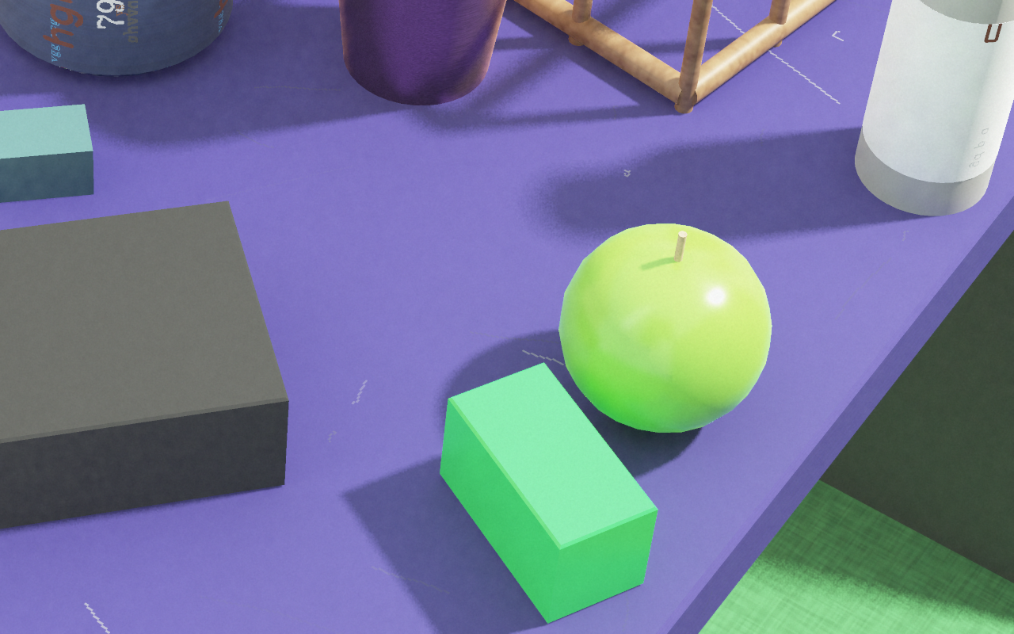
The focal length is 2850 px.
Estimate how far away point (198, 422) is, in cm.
79.3
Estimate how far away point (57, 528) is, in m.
0.806
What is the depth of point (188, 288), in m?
0.822
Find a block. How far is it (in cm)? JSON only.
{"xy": [547, 491], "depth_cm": 78.7}
